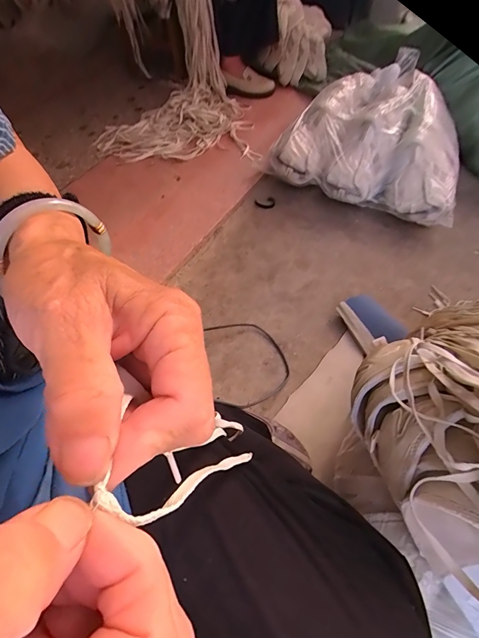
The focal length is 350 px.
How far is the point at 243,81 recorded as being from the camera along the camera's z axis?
1.397 m

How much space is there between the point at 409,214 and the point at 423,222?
0.040m

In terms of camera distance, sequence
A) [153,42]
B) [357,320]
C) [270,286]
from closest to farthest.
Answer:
[357,320], [270,286], [153,42]

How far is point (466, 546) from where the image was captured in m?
0.328

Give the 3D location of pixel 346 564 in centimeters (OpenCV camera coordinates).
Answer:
(7.5, 17.2, 24.2)

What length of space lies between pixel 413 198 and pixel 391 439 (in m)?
0.683

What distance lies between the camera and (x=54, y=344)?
10.9 cm

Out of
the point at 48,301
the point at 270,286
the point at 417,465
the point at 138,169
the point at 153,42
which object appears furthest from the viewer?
the point at 153,42

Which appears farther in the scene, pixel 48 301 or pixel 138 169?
pixel 138 169

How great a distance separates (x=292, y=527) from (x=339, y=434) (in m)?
0.393

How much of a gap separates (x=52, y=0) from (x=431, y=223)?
7.787ft

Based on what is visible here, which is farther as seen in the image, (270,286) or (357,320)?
(270,286)

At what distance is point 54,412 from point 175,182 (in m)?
1.061

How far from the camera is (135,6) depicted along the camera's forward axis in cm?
130.3

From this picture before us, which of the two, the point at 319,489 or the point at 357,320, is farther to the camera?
the point at 357,320

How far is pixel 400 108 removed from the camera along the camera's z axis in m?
0.830

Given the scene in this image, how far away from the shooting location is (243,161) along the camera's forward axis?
1.098m

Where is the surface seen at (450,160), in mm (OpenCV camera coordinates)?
(502, -377, 823)

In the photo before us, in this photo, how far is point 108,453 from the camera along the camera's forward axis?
0.359 feet

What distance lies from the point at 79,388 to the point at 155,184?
1.073m

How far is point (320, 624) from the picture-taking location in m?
0.207

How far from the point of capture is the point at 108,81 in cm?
159.9

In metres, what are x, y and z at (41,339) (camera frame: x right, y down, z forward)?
(-0.064, 0.007, 0.111)
